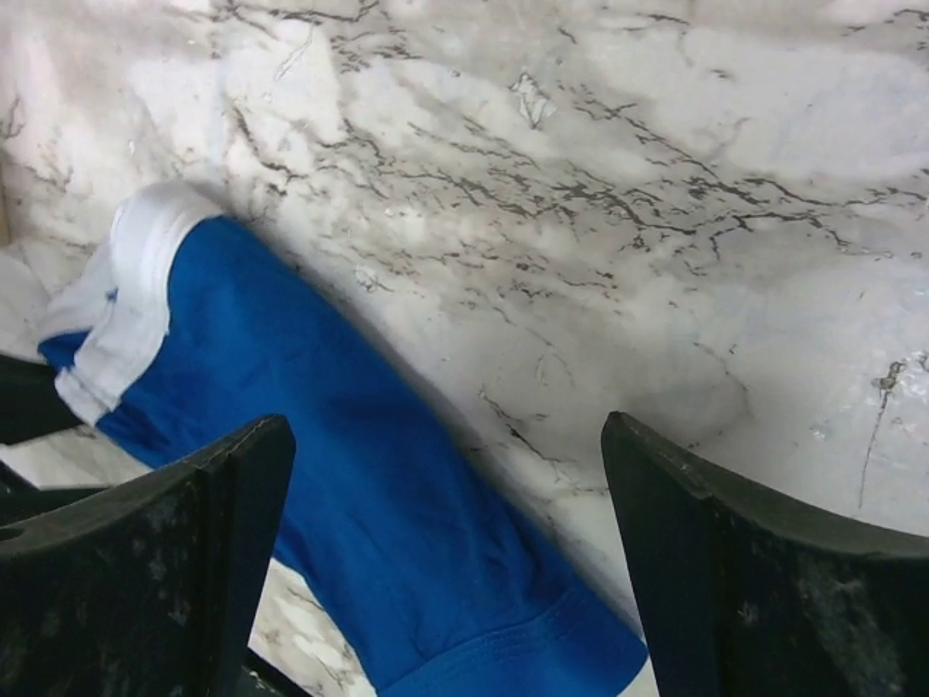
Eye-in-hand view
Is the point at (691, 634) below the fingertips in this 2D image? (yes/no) Yes
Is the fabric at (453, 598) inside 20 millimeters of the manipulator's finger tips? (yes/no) No
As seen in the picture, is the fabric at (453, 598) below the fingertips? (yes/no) Yes
